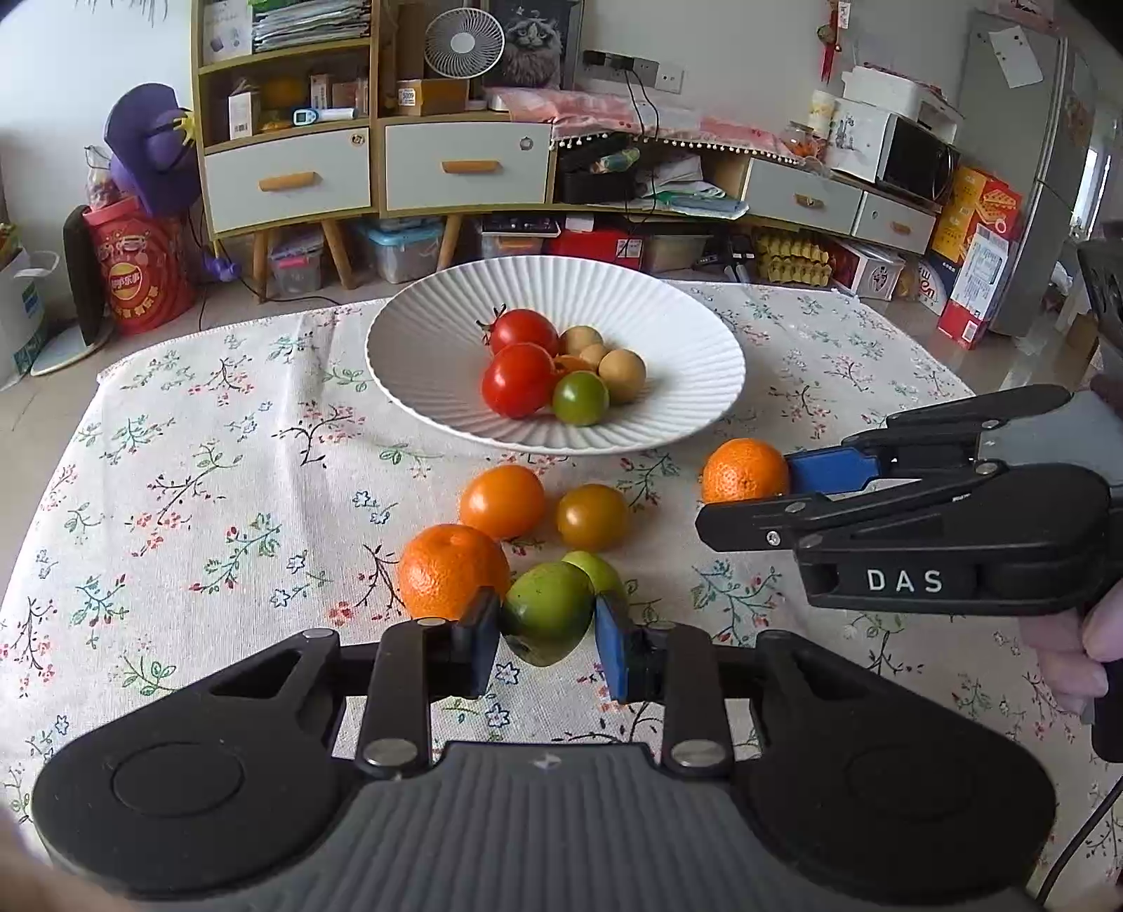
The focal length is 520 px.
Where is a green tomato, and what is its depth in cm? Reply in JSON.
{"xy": [580, 398], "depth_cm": 24.5}
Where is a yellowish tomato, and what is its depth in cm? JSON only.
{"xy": [592, 516], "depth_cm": 21.8}
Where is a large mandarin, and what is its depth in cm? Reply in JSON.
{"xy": [450, 570], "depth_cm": 17.6}
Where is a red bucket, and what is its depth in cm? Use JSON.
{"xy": [141, 267], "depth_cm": 87.2}
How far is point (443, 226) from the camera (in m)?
1.116
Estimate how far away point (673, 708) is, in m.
0.072
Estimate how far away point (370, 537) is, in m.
0.227
